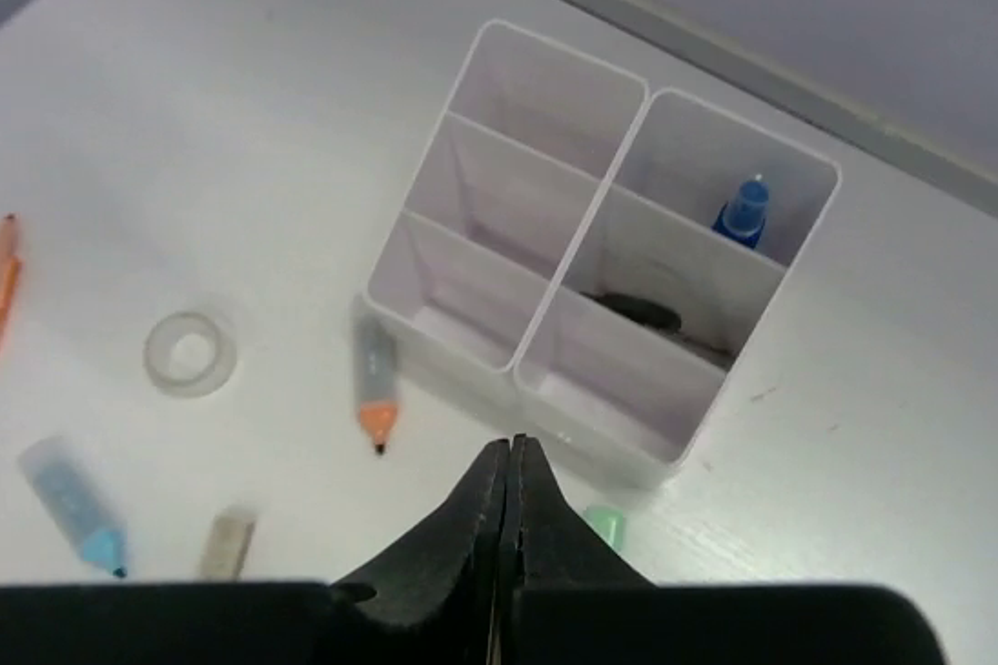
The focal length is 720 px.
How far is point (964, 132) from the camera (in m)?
0.47
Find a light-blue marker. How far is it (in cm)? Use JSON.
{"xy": [64, 489], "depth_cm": 41.5}
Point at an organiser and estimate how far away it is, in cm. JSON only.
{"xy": [569, 188], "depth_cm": 37.4}
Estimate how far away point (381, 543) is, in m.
0.40
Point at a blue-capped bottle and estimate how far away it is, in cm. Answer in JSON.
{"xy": [740, 221], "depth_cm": 35.4}
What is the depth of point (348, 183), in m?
0.49
